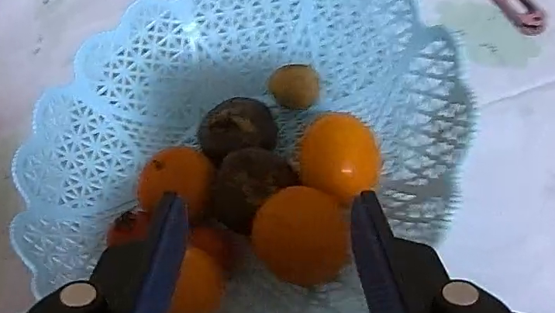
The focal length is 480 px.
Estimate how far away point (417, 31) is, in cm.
21.1
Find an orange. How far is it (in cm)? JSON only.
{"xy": [298, 226], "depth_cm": 17.0}
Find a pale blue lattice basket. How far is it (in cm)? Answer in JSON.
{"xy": [181, 54], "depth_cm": 28.0}
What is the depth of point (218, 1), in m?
0.276
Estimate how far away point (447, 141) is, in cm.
17.5
